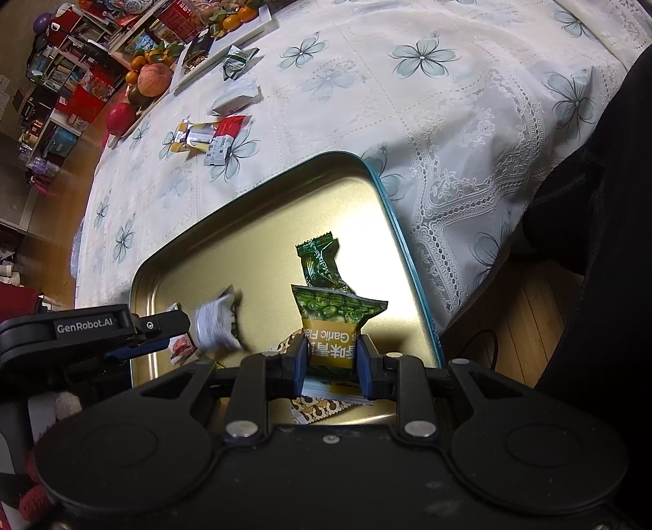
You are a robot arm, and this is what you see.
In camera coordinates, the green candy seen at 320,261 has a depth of 22.9 cm.
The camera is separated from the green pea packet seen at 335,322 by 13.8 cm.
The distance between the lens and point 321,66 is 32.5 cm.
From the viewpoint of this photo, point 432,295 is 23.3 cm away.
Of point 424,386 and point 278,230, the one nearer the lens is point 424,386.
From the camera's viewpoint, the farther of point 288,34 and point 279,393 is point 288,34.
